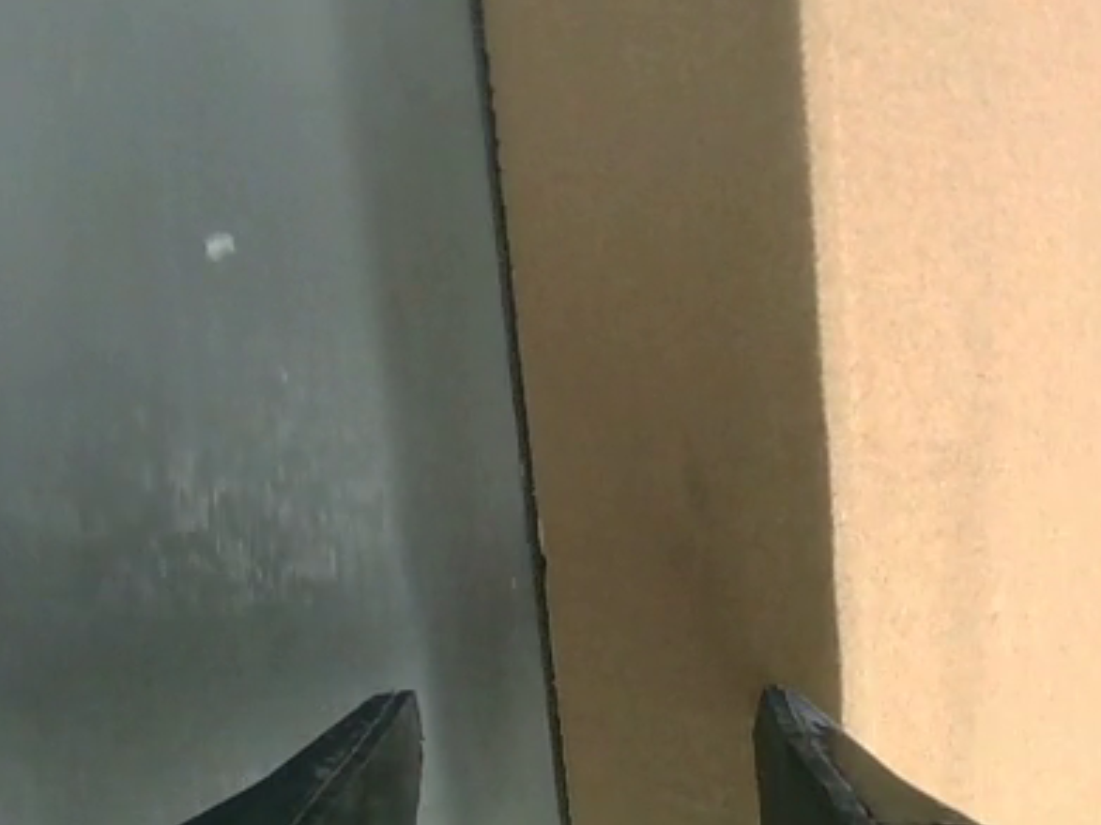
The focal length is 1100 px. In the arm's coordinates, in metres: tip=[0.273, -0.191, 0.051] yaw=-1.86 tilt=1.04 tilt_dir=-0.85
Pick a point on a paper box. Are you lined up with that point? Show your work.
Paper box: at (967, 246)
Going straight down, the gripper lands at: (434, 691)
Gap right in the image ≈ 0.046 m
Gap up in the image ≈ 0.065 m
Image right, in the arm's axes = (cos(yaw), sin(yaw)) = (cos(-1.86), sin(-1.86)) = (-0.285, -0.958)
Image up, in the arm's axes = (-sin(yaw), cos(yaw)) = (0.958, -0.285)
Move = gap right · image right + gap up · image up = 0.046 · (-0.285, -0.958) + 0.065 · (0.958, -0.285) = (0.049, -0.063) m
New position = tip + move = (0.273, -0.191) + (0.049, -0.063) = (0.322, -0.254) m
Distance to move = √(0.049² + (-0.063)²) = 0.080 m
Lined up (within 0.02 m)? 0.080 ≥ 0.02, so no
